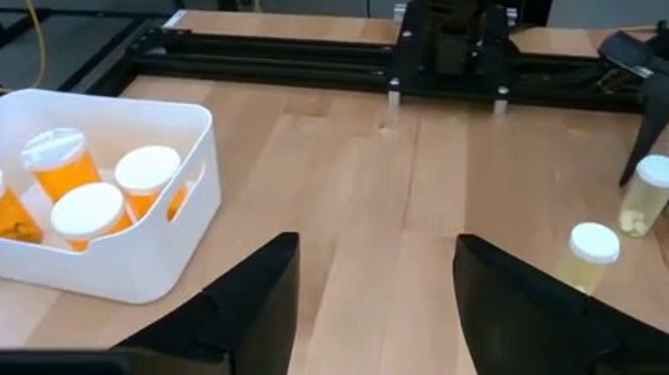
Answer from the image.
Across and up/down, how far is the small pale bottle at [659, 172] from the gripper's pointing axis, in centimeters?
right 20.9 cm, down 5.5 cm
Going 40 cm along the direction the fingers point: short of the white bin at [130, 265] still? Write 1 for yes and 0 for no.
0
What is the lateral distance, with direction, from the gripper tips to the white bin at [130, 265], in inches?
left 5.5 in
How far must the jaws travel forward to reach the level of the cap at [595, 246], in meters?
around 0.157 m
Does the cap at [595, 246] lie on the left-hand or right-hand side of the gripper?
right
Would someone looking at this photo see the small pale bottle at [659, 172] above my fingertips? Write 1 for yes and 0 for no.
1
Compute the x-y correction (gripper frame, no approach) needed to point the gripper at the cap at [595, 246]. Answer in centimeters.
right 14.2 cm, down 8.1 cm
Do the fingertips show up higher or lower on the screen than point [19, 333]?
higher
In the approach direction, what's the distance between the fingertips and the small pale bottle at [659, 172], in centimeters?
around 21.3 cm
